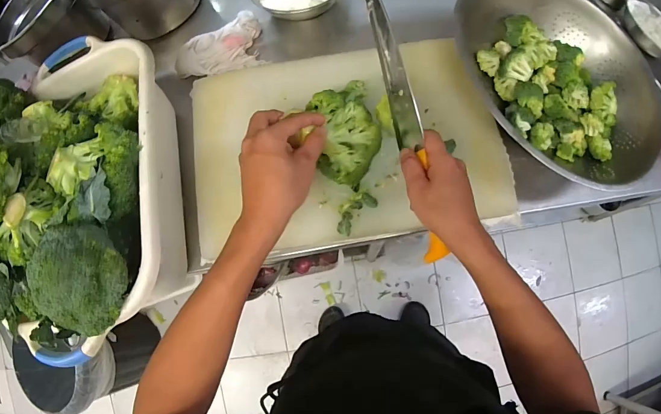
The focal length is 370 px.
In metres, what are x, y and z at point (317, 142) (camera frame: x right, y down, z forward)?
(-0.014, -0.068, 0.385)

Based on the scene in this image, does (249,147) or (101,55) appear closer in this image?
(249,147)

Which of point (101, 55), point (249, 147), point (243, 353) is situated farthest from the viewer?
point (243, 353)

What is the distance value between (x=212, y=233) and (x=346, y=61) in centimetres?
35.5

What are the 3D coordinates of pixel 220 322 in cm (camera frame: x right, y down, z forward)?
(-10.1, 10.5, 31.7)

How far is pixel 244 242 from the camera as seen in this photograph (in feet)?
1.10

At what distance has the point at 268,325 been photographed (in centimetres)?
134.0

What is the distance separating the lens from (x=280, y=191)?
0.34 m

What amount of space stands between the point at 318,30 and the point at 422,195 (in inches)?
16.81

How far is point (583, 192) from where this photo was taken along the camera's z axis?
1.759 feet

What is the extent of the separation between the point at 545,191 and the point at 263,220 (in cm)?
47.6

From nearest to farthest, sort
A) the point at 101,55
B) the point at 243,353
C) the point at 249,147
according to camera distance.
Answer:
the point at 249,147, the point at 101,55, the point at 243,353

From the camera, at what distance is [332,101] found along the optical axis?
1.483 feet

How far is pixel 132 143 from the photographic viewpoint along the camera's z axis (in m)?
0.38

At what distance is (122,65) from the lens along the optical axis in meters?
0.46

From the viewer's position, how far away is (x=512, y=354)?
1.108 ft

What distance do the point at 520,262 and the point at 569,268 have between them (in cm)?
27.2

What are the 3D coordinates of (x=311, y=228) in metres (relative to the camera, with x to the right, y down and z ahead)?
(-0.027, 0.030, 0.517)

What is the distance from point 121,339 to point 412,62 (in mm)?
1170

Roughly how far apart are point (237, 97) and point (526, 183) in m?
0.48

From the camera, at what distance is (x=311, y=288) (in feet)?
4.43

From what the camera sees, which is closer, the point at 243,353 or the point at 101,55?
the point at 101,55
